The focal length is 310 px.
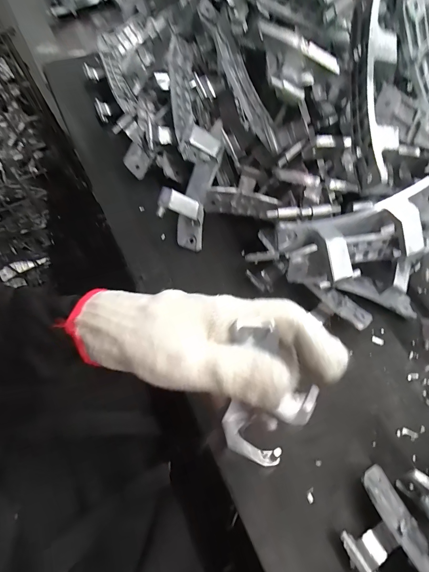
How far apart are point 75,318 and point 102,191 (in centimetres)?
31.1

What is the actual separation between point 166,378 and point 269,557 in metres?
0.19

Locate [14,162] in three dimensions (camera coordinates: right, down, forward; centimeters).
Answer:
(-38.0, -23.7, 65.2)

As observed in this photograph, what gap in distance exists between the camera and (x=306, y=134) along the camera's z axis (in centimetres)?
30.1

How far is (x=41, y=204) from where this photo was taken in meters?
0.71

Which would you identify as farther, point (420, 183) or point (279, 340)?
point (420, 183)

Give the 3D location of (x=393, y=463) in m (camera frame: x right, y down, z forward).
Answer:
(0.166, 0.165, 0.262)

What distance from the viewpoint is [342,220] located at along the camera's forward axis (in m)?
0.26

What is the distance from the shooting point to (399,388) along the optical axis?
28.9 centimetres

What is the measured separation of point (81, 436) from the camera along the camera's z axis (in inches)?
13.96

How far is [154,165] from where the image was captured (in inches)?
16.54

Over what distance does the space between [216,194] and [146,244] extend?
123 millimetres

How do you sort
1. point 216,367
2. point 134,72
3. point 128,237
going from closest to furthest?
1. point 216,367
2. point 134,72
3. point 128,237

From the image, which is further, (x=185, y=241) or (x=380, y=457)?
(x=185, y=241)

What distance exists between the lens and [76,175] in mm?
700

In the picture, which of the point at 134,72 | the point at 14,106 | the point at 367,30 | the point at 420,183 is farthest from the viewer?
the point at 14,106

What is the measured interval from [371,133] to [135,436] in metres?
0.39

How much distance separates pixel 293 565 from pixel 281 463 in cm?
7.3

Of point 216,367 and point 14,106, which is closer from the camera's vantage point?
point 216,367

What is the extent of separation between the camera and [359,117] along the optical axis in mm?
246

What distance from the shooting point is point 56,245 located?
2.683 ft

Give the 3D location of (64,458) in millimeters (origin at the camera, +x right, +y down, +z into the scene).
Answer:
(-154, 183, 338)

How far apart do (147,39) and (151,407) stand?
0.44 m
